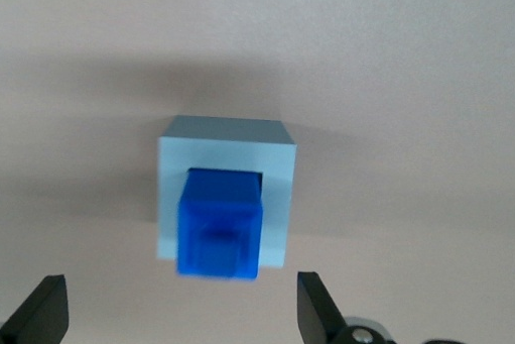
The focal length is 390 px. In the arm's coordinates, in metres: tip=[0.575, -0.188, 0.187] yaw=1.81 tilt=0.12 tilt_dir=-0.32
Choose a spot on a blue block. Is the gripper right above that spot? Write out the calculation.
Blue block: at (220, 206)
Spot straight below the gripper: (199, 210)
Gap right in the picture ~ 0.011 m
Gap up in the picture ~ 0.002 m
Picture right, in the arm's axes = (cos(yaw), sin(yaw)) = (cos(1.81), sin(1.81)) = (-0.237, 0.972)
Picture up, in the arm's axes = (-sin(yaw), cos(yaw)) = (-0.972, -0.237)
Move = gap right * picture right + gap up * picture up = 0.011 * (-0.237, 0.972) + 0.002 * (-0.972, -0.237) = (-0.005, 0.010) m
New position = tip + move = (0.575, -0.188) + (-0.005, 0.010) = (0.570, -0.178) m
Length of the move = sqrt((-0.005)**2 + 0.010**2) = 0.011 m
Lined up (within 0.02 m)? 0.011 < 0.02, so yes
